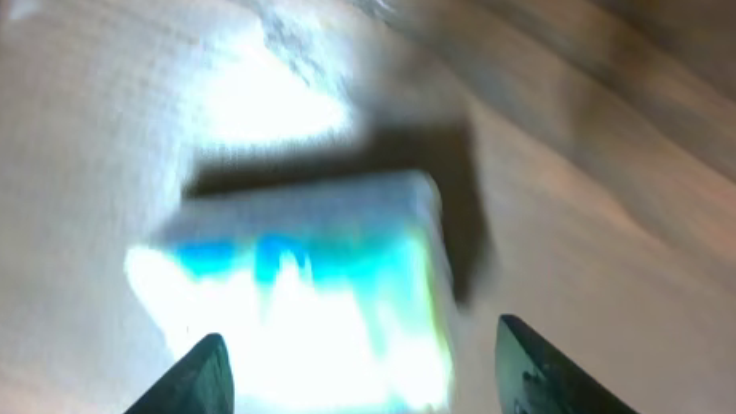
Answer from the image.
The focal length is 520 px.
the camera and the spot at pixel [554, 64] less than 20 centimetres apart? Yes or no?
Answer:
Yes
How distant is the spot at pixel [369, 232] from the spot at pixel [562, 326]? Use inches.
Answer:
2.9 inches
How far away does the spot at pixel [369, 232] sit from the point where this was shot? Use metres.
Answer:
0.114 metres
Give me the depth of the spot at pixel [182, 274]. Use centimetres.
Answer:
12.1 centimetres
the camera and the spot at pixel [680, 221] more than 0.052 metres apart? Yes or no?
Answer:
Yes
